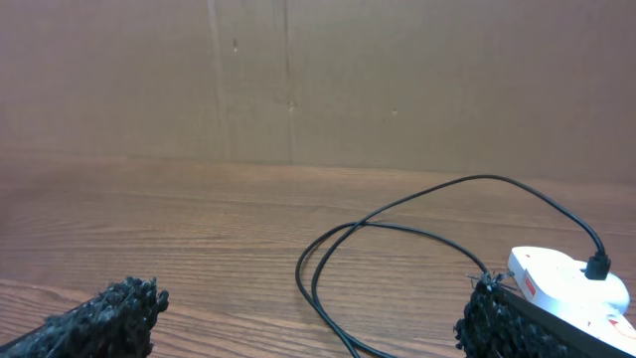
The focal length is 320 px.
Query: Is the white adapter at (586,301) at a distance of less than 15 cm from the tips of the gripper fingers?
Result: Nope.
